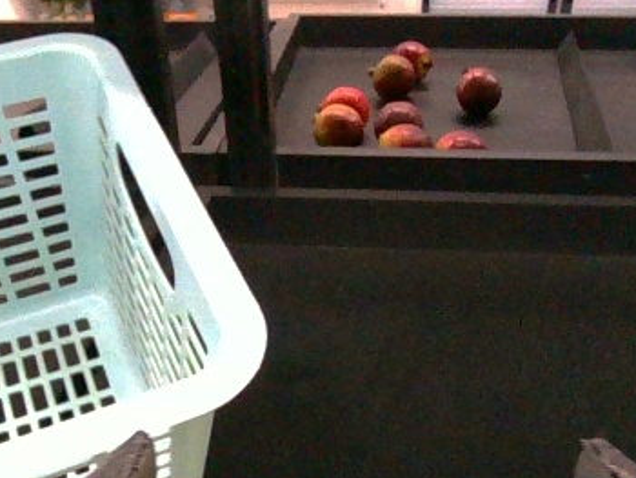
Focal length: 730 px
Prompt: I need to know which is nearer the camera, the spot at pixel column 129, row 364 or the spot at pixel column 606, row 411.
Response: the spot at pixel column 129, row 364

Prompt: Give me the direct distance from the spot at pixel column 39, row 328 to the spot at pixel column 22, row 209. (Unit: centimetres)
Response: 9.3 centimeters

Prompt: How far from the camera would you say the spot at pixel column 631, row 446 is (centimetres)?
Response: 63.0 centimeters

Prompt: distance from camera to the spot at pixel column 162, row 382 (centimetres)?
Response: 42.8 centimeters

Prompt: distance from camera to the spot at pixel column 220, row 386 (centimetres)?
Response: 25.4 centimeters

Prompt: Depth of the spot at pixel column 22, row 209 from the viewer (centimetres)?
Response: 47.7 centimeters

